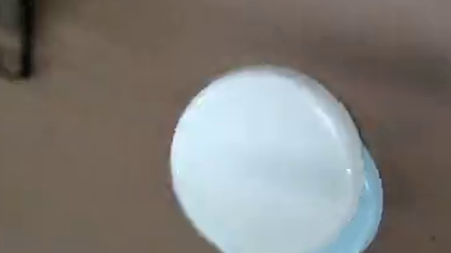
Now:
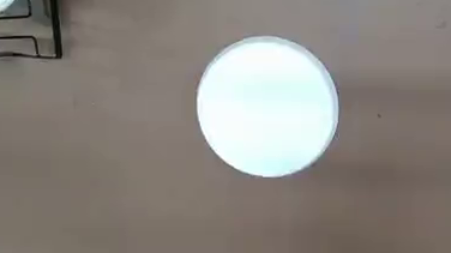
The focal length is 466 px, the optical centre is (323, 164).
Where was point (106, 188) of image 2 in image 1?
[68, 245]
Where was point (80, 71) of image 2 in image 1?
[53, 101]
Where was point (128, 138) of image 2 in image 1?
[103, 194]
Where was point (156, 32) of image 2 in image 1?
[156, 72]
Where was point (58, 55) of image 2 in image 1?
[26, 77]
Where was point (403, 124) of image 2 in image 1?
out of view
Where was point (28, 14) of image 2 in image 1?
out of view
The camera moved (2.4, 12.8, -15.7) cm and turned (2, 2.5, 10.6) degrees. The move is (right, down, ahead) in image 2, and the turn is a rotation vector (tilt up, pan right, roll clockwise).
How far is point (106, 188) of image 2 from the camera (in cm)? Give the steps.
Match in image 1: (68, 245)
Lens distortion: small
With the camera's turn undone = (68, 245) rotated by (-2, -2.5, -10.6) degrees = (60, 313)
Parallax in y = 313 - 188 = 125 px
Pixels from centre = 313 - 164 = 149 px
Depth = (focal length * move down - pixels from centre * move ahead) / parallax = (466 * 12.8 - 149 * (-15.7)) / 125 = (5964.8 - (-2339.3)) / 125 = 8304.1 / 125 = 66.4 cm
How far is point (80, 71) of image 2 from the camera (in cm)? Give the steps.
Match in image 1: (53, 101)
Lens distortion: small
With the camera's turn undone = (53, 101) rotated by (-2, -2.5, -10.6) degrees = (20, 170)
Parallax in y = 170 - 71 = 99 px
Pixels from centre = 170 - 164 = 6 px
Depth = (focal length * move down - pixels from centre * move ahead) / parallax = (466 * 12.8 - 6 * (-15.7)) / 99 = (5964.8 - (-94.2)) / 99 = 6059 / 99 = 61.2 cm
